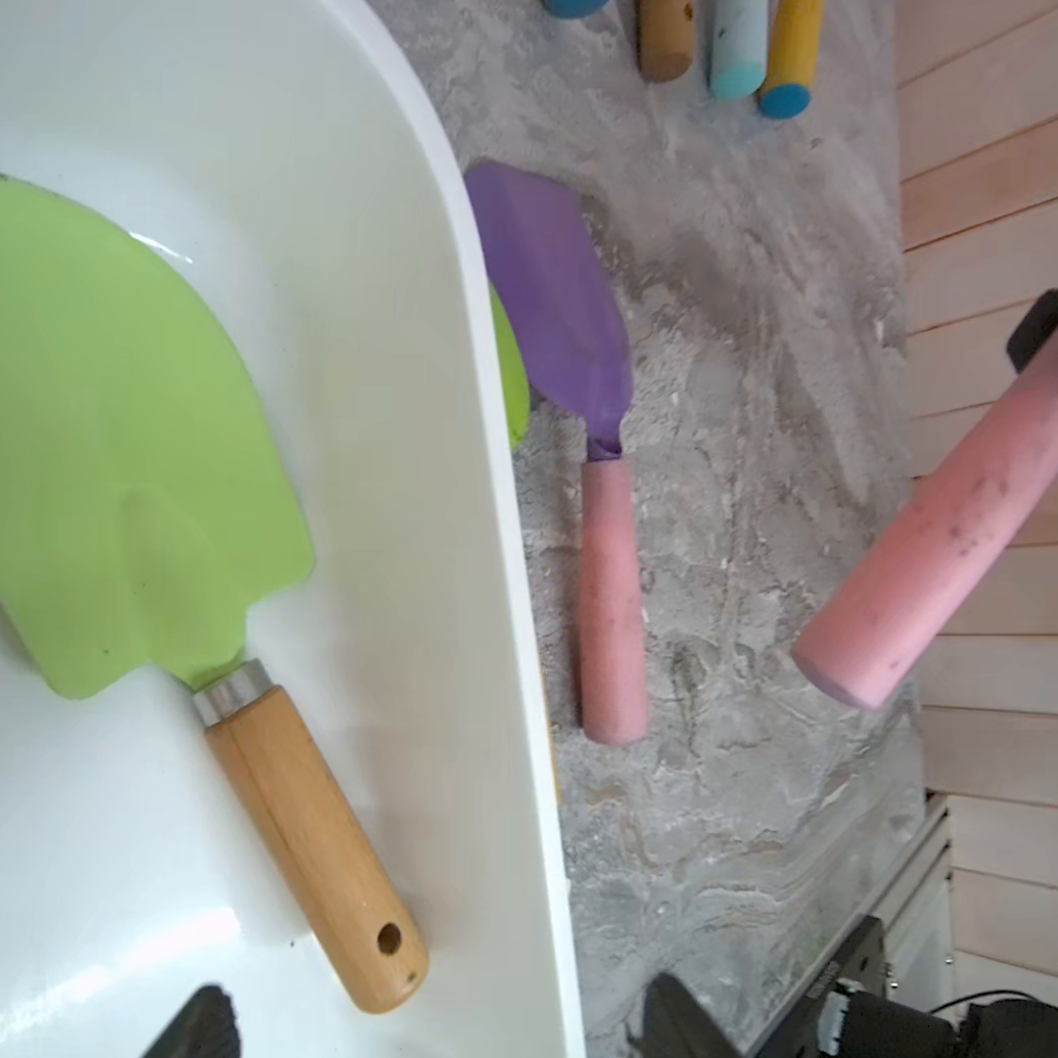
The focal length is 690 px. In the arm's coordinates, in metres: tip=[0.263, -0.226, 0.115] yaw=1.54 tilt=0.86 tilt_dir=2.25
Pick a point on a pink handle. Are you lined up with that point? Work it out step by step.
Pink handle: pixel (862, 643)
Where the gripper would land, going straight down: (182, 860)
Offset right in the image ≈ 0.118 m
Offset up in the image ≈ 0.048 m
Image right, in the arm's axes = (cos(yaw), sin(yaw)) = (cos(1.54), sin(1.54)) = (0.031, 1.000)
Image up, in the arm's axes = (-sin(yaw), cos(yaw)) = (-1.000, 0.031)
Move = offset right * image right + offset up * image up = 0.118 * (0.031, 1.000) + 0.048 * (-1.000, 0.031) = (-0.044, 0.119) m
New position = tip + move = (0.263, -0.226) + (-0.044, 0.119) = (0.219, -0.107) m
Length of the move = sqrt((-0.044)^2 + 0.119^2) = 0.127 m
Lined up (within 0.02 m)? 0.127 >= 0.02, so no
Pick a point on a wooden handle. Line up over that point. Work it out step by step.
Wooden handle: pixel (276, 771)
Where the gripper would land, going straight down: (182, 860)
Offset right in the image ≈ 0.013 m
Offset up in the image ≈ 0.021 m
Image right, in the arm's axes = (cos(yaw), sin(yaw)) = (cos(1.54), sin(1.54)) = (0.031, 1.000)
Image up, in the arm's axes = (-sin(yaw), cos(yaw)) = (-1.000, 0.031)
Move = offset right * image right + offset up * image up = 0.013 * (0.031, 1.000) + 0.021 * (-1.000, 0.031) = (-0.021, 0.014) m
New position = tip + move = (0.263, -0.226) + (-0.021, 0.014) = (0.242, -0.212) m
Length of the move = sqrt((-0.021)^2 + 0.014^2) = 0.025 m
Already lined up (within 0.02 m)? 0.025 >= 0.02, so no
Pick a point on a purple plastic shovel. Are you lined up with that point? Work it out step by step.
Purple plastic shovel: pixel (542, 260)
Where the gripper would land, going straight down: (182, 860)
Offset right in the image ≈ 0.113 m
Offset up in the image ≈ 0.172 m
Image right, in the arm's axes = (cos(yaw), sin(yaw)) = (cos(1.54), sin(1.54)) = (0.031, 1.000)
Image up, in the arm's axes = (-sin(yaw), cos(yaw)) = (-1.000, 0.031)
Move = offset right * image right + offset up * image up = 0.113 * (0.031, 1.000) + 0.172 * (-1.000, 0.031) = (-0.168, 0.118) m
New position = tip + move = (0.263, -0.226) + (-0.168, 0.118) = (0.095, -0.108) m
Length of the move = sqrt((-0.168)^2 + 0.118^2) = 0.205 m
Lined up (within 0.02 m)? 0.205 >= 0.02, so no
